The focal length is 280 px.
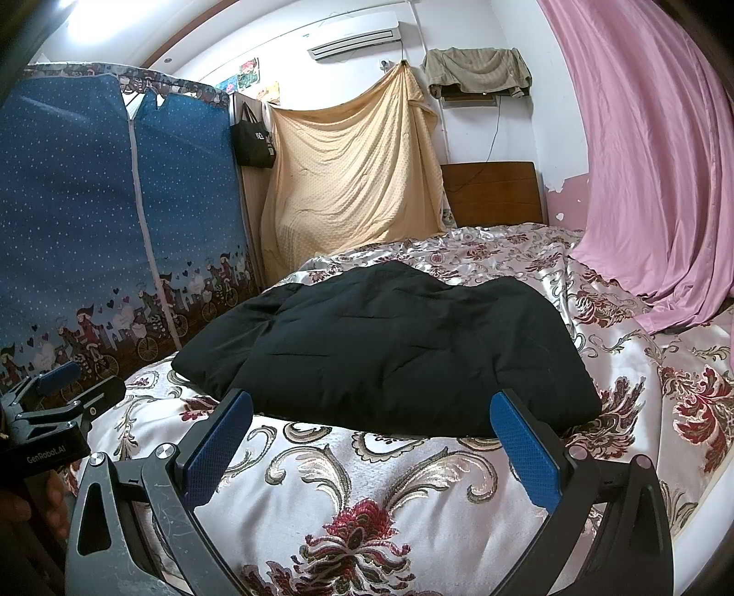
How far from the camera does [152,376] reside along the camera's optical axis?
0.34 metres

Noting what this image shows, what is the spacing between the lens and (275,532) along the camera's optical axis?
5.12 inches

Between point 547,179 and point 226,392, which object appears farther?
point 547,179

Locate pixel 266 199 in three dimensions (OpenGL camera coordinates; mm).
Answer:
(-655, 716, -1652)

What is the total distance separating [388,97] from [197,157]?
54.30 inches

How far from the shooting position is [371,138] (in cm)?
167.3

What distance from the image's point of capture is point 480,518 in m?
0.11

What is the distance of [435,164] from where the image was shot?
5.750 ft

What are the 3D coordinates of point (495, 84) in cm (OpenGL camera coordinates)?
(90.6, 161.0, -138.8)

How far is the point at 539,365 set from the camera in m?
0.25

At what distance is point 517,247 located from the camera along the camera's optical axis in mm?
1072

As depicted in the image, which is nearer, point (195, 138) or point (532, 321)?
point (532, 321)

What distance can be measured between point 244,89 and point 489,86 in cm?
221.3

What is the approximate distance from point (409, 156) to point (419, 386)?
5.826ft

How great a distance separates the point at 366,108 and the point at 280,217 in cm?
105.1

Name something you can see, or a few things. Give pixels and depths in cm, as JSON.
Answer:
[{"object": "garment", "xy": [390, 349], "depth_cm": 28.4}]

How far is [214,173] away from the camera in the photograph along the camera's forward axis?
117.9 cm

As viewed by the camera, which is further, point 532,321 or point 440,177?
point 440,177
